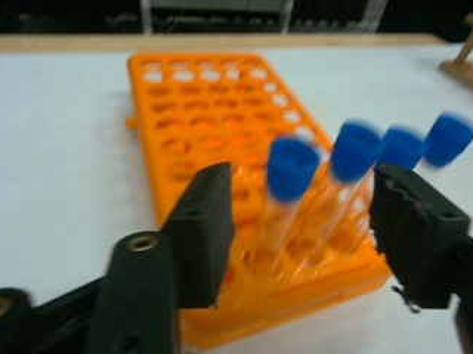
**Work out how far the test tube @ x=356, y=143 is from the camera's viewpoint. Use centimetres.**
around 10.7 centimetres

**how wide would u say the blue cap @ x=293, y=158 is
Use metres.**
around 0.014 metres

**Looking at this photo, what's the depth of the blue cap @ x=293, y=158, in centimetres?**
around 9.9 centimetres

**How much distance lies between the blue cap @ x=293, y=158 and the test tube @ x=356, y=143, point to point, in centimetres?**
around 2.4 centimetres

